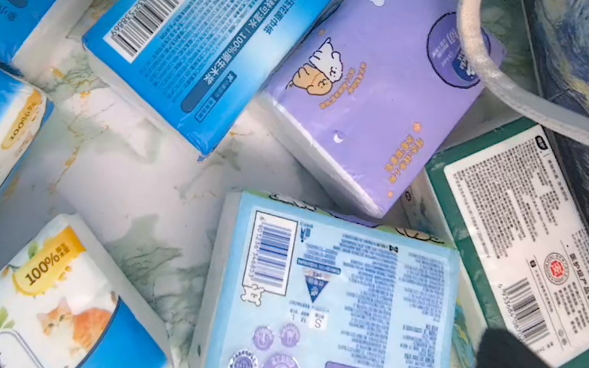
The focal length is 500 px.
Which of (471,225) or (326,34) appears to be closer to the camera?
(326,34)

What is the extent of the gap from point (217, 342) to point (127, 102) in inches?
5.67

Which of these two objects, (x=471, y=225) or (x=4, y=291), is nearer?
(x=4, y=291)

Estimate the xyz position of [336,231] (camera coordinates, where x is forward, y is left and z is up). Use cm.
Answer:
(30.1, -2.2, -2.2)

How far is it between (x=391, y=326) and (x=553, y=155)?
148mm

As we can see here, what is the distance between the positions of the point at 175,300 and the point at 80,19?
6.94 inches

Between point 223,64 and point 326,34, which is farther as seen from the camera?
point 326,34

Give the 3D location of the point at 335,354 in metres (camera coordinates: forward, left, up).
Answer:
(0.298, -0.019, -0.081)

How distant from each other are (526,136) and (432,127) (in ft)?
0.23

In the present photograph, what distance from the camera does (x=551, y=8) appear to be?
0.33 m

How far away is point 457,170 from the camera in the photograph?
0.33 metres

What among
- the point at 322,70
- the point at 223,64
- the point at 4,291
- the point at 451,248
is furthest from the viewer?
the point at 451,248

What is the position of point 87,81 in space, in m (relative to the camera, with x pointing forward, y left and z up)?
(0.304, 0.132, 0.061)

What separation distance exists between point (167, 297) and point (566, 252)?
244 mm

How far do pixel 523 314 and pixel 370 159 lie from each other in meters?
0.12

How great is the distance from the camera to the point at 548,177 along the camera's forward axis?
1.138 ft

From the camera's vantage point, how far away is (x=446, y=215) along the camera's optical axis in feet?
1.09

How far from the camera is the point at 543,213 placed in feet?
1.13

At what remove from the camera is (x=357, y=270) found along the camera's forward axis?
30.3 cm

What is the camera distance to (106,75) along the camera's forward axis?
27.4 cm

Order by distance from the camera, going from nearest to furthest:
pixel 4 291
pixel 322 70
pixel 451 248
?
pixel 4 291, pixel 322 70, pixel 451 248

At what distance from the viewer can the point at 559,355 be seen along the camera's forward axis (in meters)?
0.34

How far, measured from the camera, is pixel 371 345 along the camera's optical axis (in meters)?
0.30
